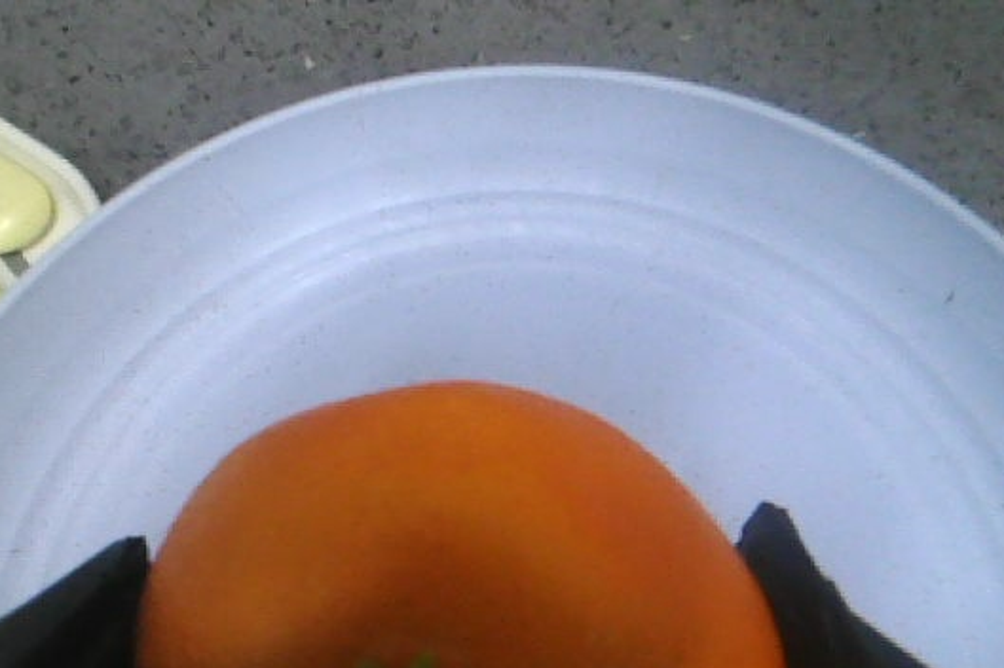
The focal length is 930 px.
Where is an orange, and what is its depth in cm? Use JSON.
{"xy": [460, 659], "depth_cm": 8.1}
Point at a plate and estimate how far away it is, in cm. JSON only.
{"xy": [663, 255], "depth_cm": 19.1}
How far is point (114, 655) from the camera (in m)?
0.09
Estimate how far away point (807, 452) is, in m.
0.18
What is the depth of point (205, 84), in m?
0.23
